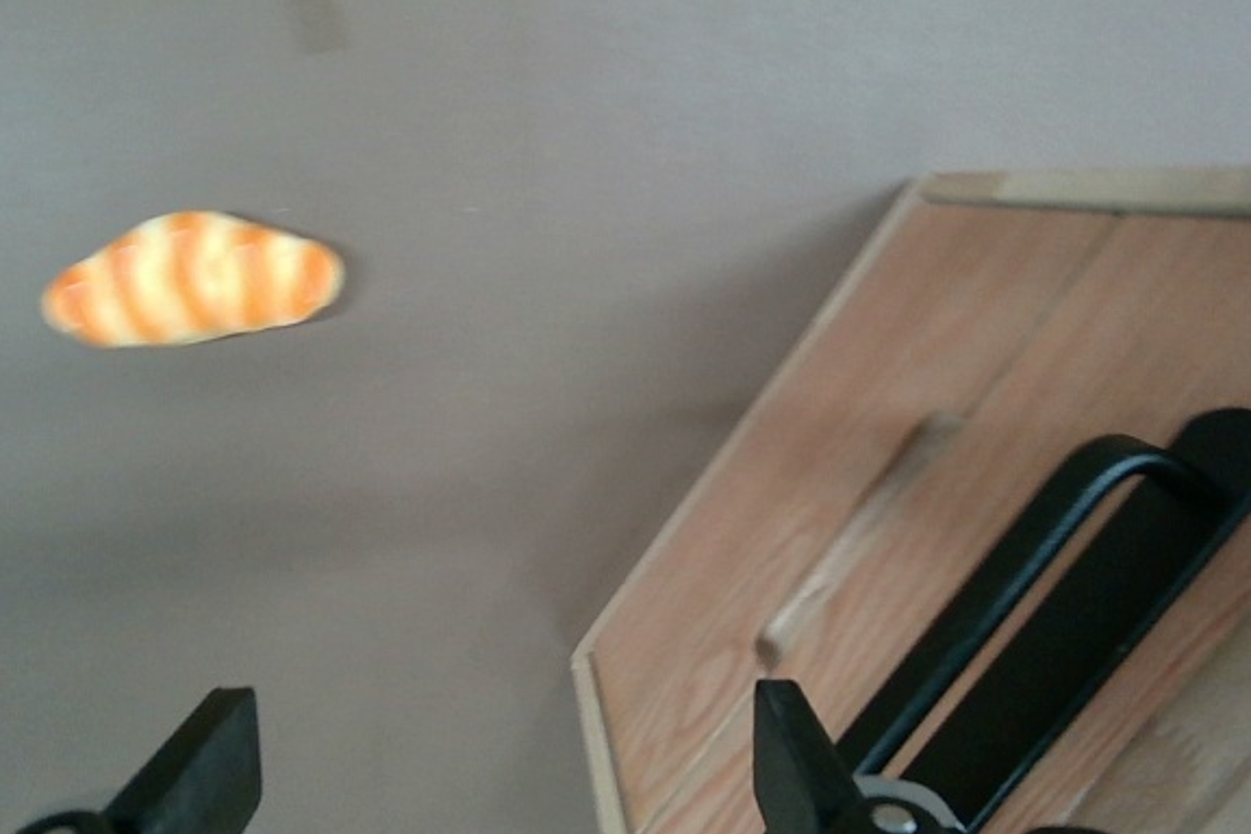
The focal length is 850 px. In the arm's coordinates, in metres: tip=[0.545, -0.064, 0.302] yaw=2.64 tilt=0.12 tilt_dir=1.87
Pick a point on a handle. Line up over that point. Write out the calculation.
Handle: pixel (1080, 574)
Going straight down, the gripper lands at: (486, 350)
Error right in the image: about 0.156 m
Error up in the image: about -0.015 m
Image right, in the arm's axes = (cos(yaw), sin(yaw)) = (cos(2.64), sin(2.64)) = (-0.877, 0.481)
Image up, in the arm's axes = (-sin(yaw), cos(yaw)) = (-0.481, -0.877)
Move = error right * image right + error up * image up = 0.156 * (-0.877, 0.481) + (-0.015) * (-0.481, -0.877) = (-0.130, 0.088) m
Target = tip + move = (0.545, -0.064) + (-0.130, 0.088) = (0.415, 0.024) m
Length of the move = sqrt((-0.130)^2 + 0.088^2) = 0.157 m
Lined up before the move (within 0.02 m)? 0.157 >= 0.02, so no
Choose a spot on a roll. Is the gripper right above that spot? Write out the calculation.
Roll: pixel (192, 279)
Going straight down, the gripper lands at: (486, 350)
Error right in the image: about -0.136 m
Error up in the image: about 0.045 m
Image right, in the arm's axes = (cos(yaw), sin(yaw)) = (cos(2.64), sin(2.64)) = (-0.877, 0.481)
Image up, in the arm's axes = (-sin(yaw), cos(yaw)) = (-0.481, -0.877)
Move = error right * image right + error up * image up = -0.136 * (-0.877, 0.481) + 0.045 * (-0.481, -0.877) = (0.098, -0.105) m
Target = tip + move = (0.545, -0.064) + (0.098, -0.105) = (0.643, -0.169) m
Length of the move = sqrt(0.098^2 + (-0.105)^2) = 0.144 m
Lined up (within 0.02 m)? 0.144 >= 0.02, so no
